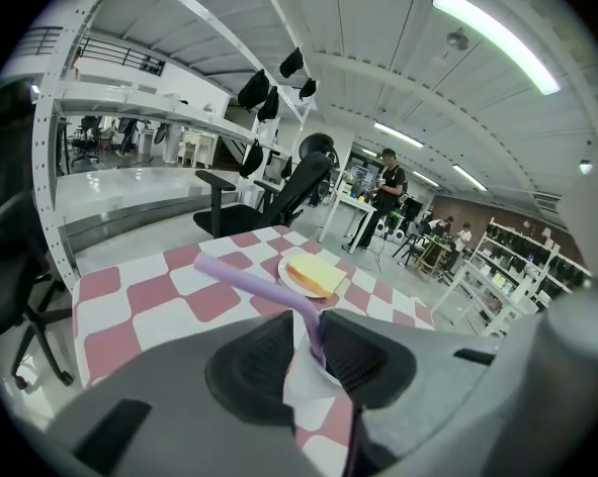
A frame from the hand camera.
The distance between the lens and the spot at <189, 319> is 0.6ft.
The distance between the lens and the spot at <234, 303> is 0.8ft.
The distance between the lens and the spot at <301, 121> is 4.7ft.
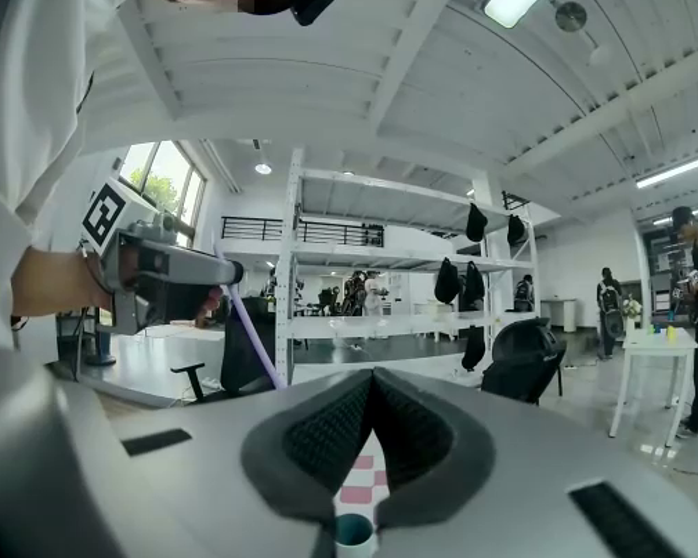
The distance between the lens and the spot at <563, 330> is 9.7ft.
The distance between the lens and the spot at <267, 225> is 22.1ft.
The distance between the lens and the spot at <488, 183> is 6.1ft.
